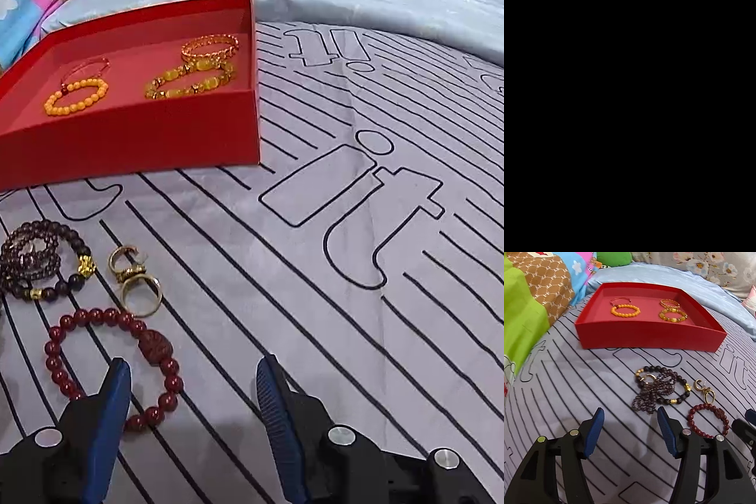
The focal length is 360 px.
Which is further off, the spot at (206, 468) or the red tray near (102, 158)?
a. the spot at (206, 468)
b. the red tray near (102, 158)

b. the red tray near (102, 158)

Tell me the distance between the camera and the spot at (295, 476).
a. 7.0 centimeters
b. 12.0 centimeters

a. 7.0 centimeters

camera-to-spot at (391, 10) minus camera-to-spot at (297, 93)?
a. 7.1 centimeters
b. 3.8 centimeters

a. 7.1 centimeters

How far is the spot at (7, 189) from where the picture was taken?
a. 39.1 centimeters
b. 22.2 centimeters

b. 22.2 centimeters

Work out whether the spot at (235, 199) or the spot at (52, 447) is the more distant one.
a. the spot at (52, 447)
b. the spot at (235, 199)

b. the spot at (235, 199)

